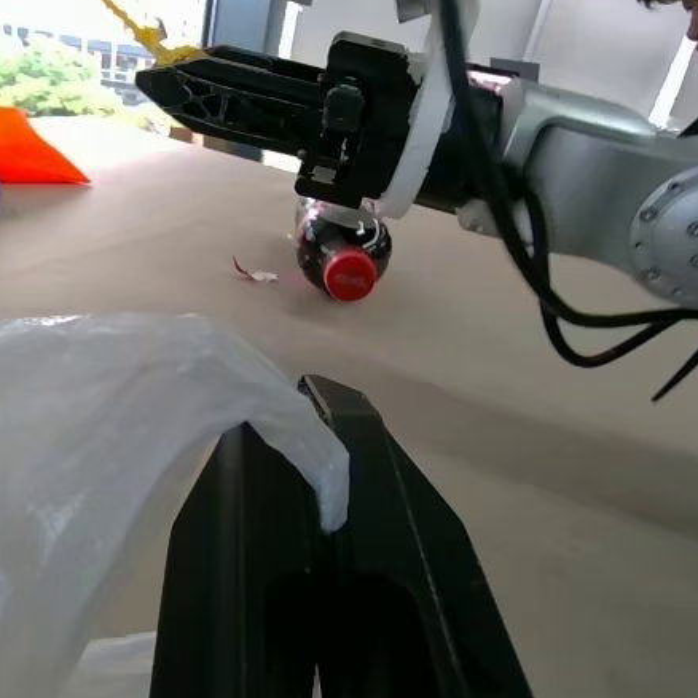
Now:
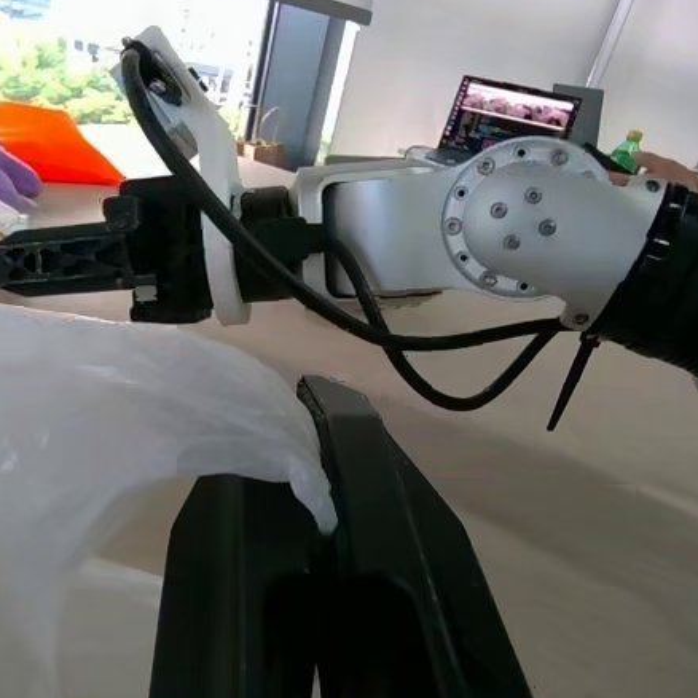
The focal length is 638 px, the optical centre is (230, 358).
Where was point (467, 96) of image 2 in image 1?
hidden
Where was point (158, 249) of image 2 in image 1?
moved
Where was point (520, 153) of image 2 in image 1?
moved
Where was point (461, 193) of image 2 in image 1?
moved
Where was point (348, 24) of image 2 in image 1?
[289, 5]
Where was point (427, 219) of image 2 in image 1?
moved
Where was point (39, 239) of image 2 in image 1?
moved
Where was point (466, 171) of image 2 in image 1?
moved
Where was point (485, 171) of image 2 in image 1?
moved
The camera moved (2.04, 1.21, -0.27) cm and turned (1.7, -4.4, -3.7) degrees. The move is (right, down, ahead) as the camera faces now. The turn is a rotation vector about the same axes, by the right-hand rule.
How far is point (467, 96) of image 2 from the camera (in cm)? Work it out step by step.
In image 1: hidden, so can't triangulate
Depth by eye ~ 108.7 cm
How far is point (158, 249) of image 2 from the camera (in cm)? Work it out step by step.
In image 1: it moved, so can't triangulate
Depth by eye ~ 23.6 cm
